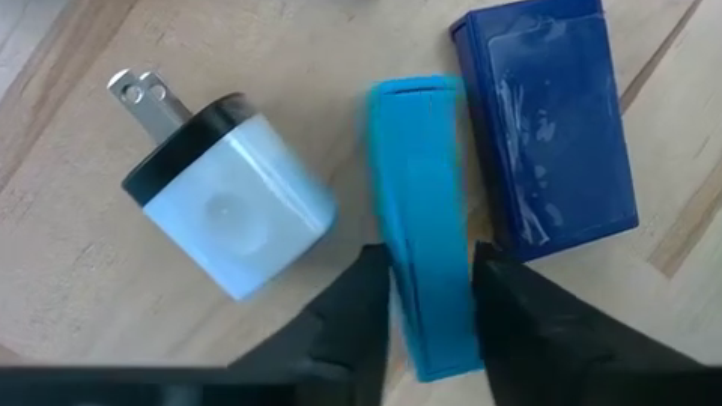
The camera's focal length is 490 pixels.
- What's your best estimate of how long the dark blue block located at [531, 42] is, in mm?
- 60 millimetres
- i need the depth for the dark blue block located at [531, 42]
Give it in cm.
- 11.2 centimetres
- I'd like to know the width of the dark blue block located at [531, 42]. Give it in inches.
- 1.4 inches
